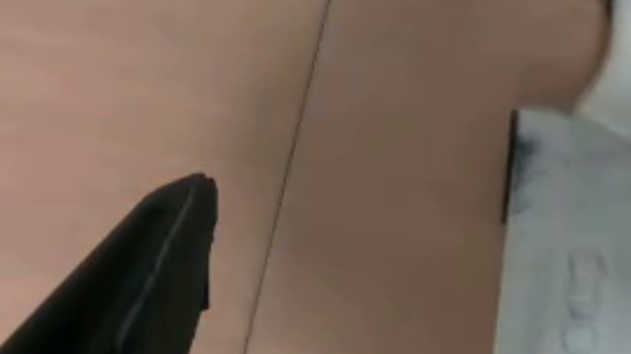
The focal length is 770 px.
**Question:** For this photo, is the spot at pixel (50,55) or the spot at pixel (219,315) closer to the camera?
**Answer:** The spot at pixel (219,315).

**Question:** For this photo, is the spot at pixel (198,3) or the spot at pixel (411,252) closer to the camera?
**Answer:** The spot at pixel (411,252).

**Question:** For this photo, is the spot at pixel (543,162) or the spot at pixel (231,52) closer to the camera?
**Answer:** The spot at pixel (543,162).

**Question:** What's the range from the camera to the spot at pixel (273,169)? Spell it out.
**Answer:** Twenty-two centimetres.

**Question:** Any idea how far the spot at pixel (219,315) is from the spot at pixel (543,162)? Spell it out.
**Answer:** Ten centimetres.

